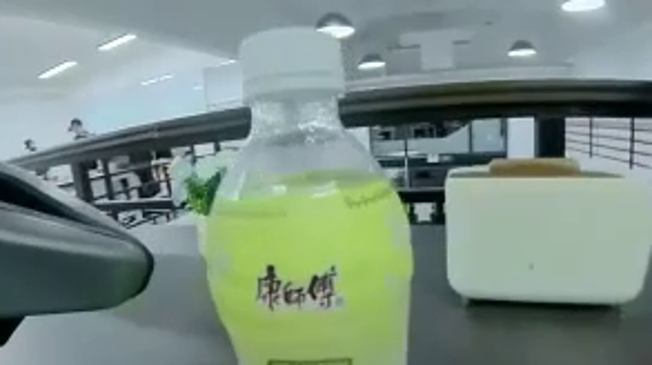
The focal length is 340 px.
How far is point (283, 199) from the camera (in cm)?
9.8
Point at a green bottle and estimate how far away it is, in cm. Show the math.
Pixel: (310, 352)
Edge pixels: (218, 316), (410, 279)
Size in pixels = sqrt((410 - 218)^2 + (316 - 279)^2) = 196 px
Physical size: about 6.3 cm
Distance = focal length * physical size / size in pixels = 340 * 6.3 / 196 = 10.9 cm
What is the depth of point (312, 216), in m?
0.096
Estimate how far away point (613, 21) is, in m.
3.335
